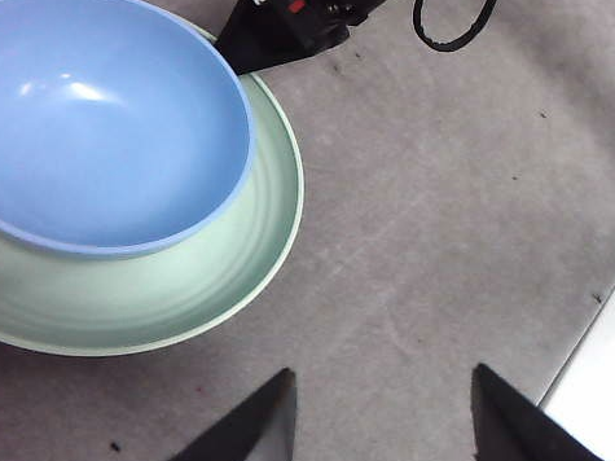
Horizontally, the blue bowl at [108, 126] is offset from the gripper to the left.
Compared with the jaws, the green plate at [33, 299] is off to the left.
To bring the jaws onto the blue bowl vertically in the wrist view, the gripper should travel 21 millimeters up.
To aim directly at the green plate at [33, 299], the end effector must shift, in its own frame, down.
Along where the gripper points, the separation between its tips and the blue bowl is 201 millimeters.
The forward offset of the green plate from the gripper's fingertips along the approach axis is 129 millimeters.
